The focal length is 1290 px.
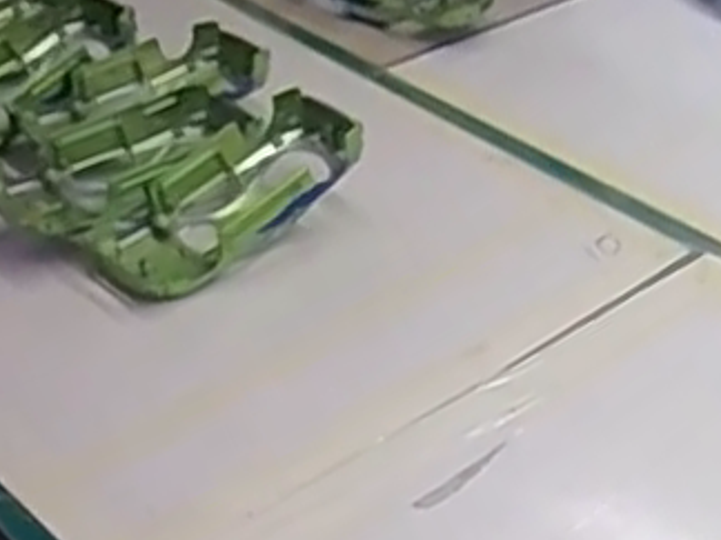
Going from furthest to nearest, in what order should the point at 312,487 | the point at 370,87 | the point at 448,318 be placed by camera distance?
the point at 370,87 → the point at 448,318 → the point at 312,487

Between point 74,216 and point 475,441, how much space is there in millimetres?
208

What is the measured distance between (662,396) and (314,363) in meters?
0.144

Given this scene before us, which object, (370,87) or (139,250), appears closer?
(139,250)

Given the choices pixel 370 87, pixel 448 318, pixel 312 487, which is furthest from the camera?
pixel 370 87

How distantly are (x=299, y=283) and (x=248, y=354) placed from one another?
57mm

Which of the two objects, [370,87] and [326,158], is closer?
[326,158]

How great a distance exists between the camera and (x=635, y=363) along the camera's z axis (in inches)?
21.28

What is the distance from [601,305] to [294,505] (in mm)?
183

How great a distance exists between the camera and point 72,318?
0.555 meters

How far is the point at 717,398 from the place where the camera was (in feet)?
1.712

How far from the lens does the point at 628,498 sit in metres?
0.468

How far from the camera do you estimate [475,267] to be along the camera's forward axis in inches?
23.52

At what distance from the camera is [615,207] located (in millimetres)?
631

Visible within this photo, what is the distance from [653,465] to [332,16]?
1.350ft

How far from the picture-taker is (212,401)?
513 millimetres

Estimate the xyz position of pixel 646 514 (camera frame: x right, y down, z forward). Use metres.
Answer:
(0.105, 0.090, 0.460)

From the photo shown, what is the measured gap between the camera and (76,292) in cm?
56.7

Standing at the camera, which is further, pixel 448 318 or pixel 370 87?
pixel 370 87

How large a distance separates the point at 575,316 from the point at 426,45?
0.281 m

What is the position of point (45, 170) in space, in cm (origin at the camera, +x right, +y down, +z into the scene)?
(-14.3, -4.5, 60.8)

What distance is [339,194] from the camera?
63.0cm

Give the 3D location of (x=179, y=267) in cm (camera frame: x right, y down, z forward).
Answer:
(-7.9, 0.0, 57.8)
